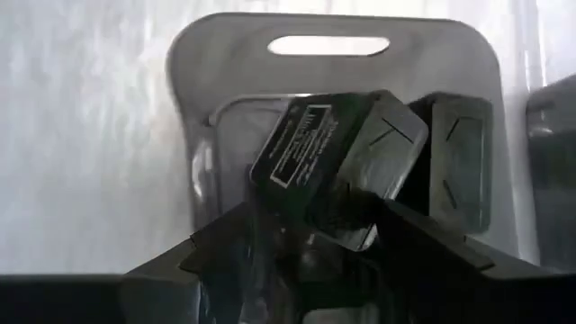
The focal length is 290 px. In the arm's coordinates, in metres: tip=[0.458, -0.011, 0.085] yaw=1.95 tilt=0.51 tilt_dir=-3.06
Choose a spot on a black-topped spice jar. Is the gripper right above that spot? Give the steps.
Black-topped spice jar: at (314, 152)
Spot straight below the gripper: (319, 213)
Offset right in the image ≈ -0.003 m
Offset up in the image ≈ 0.023 m
Image right, in the arm's axes = (cos(yaw), sin(yaw)) = (cos(1.95), sin(1.95)) = (-0.370, 0.929)
Image up, in the arm's axes = (-sin(yaw), cos(yaw)) = (-0.929, -0.370)
Move = offset right × image right + offset up × image up = -0.003 × (-0.370, 0.929) + 0.023 × (-0.929, -0.370) = (-0.020, -0.011) m
Goal = tip + move = (0.458, -0.011) + (-0.020, -0.011) = (0.438, -0.022) m
Distance to move = √((-0.020)² + (-0.011)²) = 0.023 m
Lined up (within 0.02 m)? 0.023 ≥ 0.02, so no
